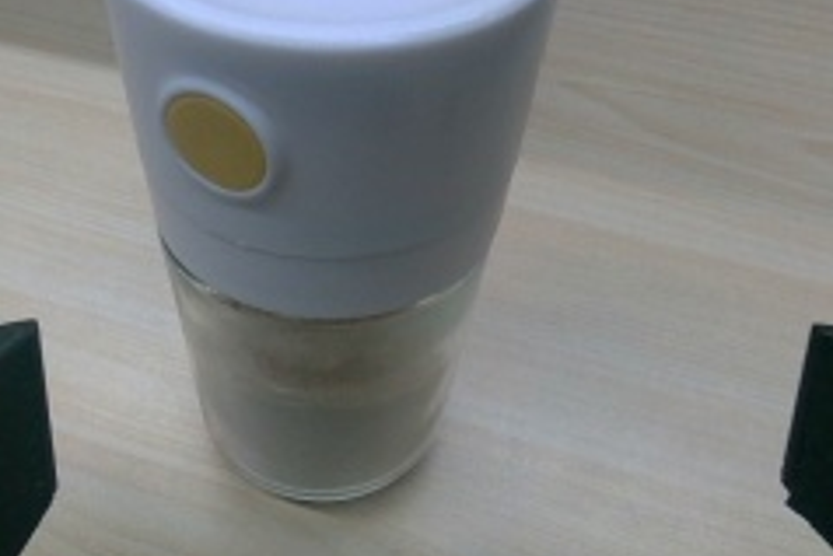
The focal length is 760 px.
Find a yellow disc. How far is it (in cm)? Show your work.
Location: (215, 141)
Edges: (173, 99), (257, 183)
Size in pixels = sqrt((257 - 173)^2 + (183 - 99)^2) = 119 px
True size: about 1.7 cm
Distance = focal length * true size / size in pixels = 760 * 1.7 / 119 = 10.9 cm
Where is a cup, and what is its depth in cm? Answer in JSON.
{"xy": [327, 5], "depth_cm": 10.0}
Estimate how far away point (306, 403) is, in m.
0.17
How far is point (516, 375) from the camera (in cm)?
24.8
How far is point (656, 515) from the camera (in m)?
0.22
